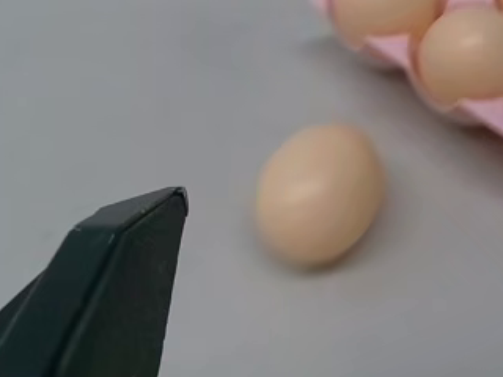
Q: gripper aperture needed for the egg near (319, 197)?
A: 4.6 centimetres
Q: Looking at this photo, what's the depth of the egg near (319, 197)?
A: 17.7 centimetres
